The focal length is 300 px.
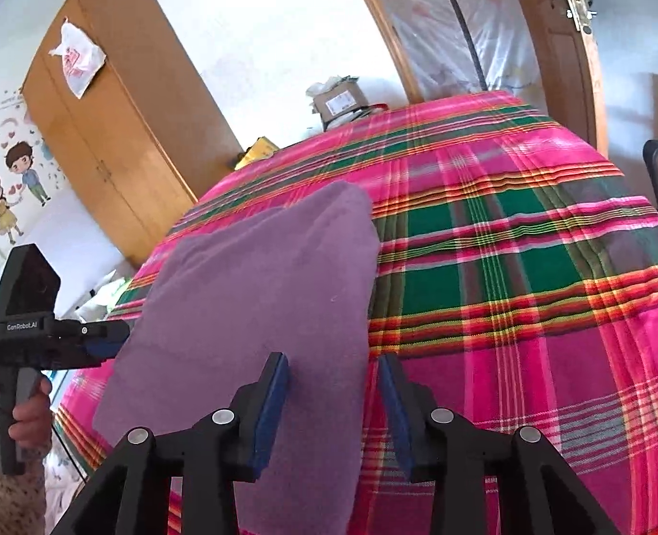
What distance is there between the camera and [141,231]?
53.80 inches

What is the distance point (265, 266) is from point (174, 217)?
4.299 feet

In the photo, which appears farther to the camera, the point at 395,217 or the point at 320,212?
the point at 395,217

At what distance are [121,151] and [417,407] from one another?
149.1cm

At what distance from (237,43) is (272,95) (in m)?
0.367

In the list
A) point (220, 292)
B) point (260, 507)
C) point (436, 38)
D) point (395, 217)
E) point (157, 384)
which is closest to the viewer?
point (260, 507)

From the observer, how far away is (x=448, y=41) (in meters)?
1.169

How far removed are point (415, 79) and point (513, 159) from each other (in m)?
1.252

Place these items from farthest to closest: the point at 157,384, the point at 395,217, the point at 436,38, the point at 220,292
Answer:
the point at 436,38 → the point at 395,217 → the point at 220,292 → the point at 157,384

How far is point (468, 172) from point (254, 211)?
0.987 ft

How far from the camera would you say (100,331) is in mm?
178

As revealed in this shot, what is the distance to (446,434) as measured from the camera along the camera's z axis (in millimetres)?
66

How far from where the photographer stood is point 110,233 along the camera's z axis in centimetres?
142.6

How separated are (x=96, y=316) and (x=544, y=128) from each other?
5.462 feet

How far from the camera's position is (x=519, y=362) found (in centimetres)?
11.5

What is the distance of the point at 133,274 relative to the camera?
1.619 meters

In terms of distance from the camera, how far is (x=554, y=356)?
107 mm

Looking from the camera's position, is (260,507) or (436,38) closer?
(260,507)

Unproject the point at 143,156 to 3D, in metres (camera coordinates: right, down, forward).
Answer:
(-0.821, -0.499, 1.052)

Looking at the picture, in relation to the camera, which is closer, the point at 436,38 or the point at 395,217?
the point at 395,217

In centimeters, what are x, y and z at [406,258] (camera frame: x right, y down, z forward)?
(5.5, -0.7, 20.8)

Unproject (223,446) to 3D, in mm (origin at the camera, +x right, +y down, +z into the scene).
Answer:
(-28, 47, 64)

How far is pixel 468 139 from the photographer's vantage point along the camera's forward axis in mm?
319
